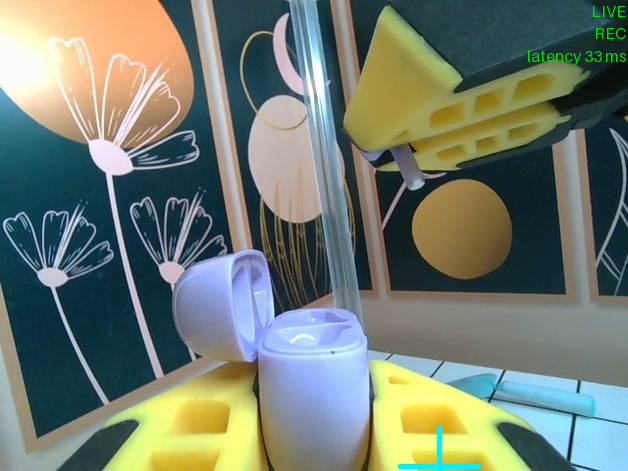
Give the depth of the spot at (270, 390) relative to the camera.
around 6.5 cm
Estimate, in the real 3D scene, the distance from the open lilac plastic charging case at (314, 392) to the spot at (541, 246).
around 67.0 cm
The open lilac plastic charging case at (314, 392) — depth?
around 6.2 cm
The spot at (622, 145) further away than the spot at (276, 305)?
no
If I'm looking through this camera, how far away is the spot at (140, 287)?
around 50.9 cm
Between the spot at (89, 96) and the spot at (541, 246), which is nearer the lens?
the spot at (89, 96)
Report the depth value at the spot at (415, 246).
around 75.3 cm
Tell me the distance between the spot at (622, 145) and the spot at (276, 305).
around 58.4 cm
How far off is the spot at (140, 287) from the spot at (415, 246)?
around 49.4 cm
